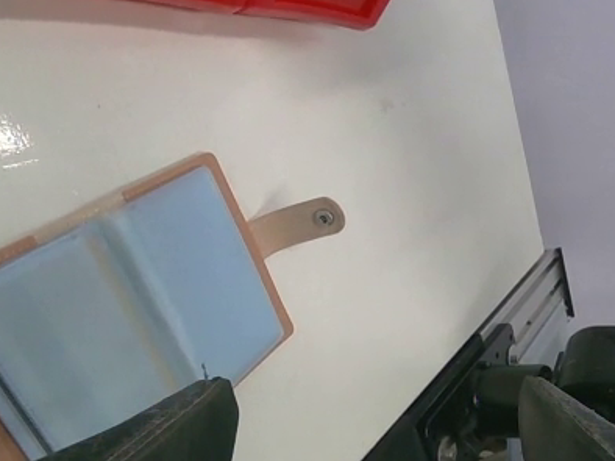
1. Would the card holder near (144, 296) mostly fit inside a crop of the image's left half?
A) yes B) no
A)
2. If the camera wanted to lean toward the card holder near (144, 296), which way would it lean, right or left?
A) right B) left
B)
